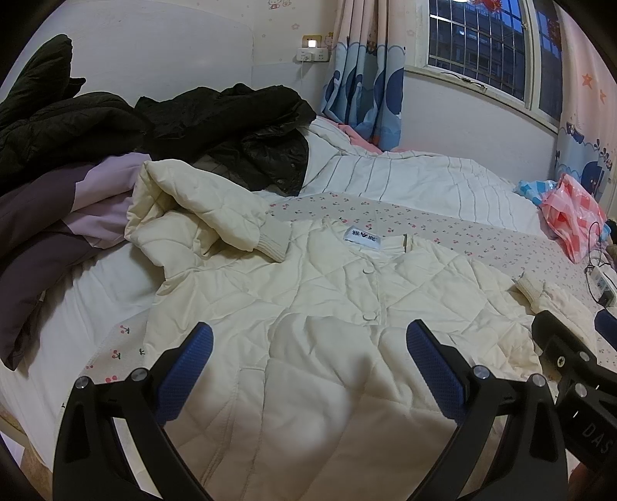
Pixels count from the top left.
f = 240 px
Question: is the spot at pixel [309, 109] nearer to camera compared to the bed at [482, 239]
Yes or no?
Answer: No

